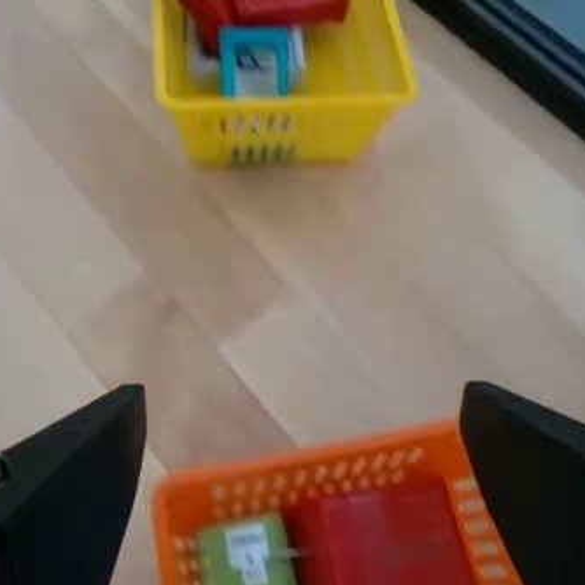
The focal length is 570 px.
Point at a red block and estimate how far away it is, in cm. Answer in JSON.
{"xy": [386, 577], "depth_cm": 18.2}
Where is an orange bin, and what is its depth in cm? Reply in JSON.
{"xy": [211, 496], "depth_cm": 18.3}
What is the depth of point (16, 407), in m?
0.234
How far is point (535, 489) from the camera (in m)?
0.083
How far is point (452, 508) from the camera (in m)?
0.202
